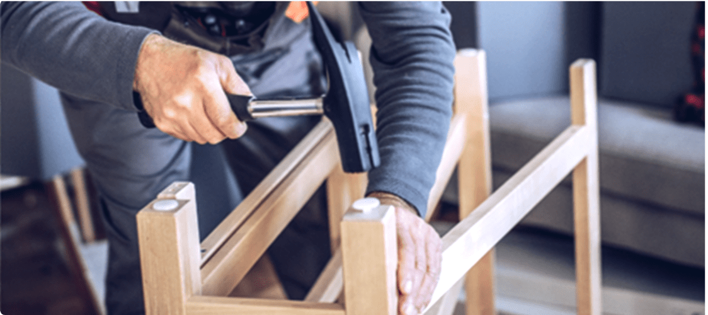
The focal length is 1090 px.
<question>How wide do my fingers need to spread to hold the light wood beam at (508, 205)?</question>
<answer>4.1 cm</answer>
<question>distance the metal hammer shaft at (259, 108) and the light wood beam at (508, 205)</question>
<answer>30.4 cm</answer>
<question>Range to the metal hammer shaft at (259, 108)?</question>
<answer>106.8 cm</answer>
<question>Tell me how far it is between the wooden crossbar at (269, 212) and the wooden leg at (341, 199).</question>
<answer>39.5 cm</answer>
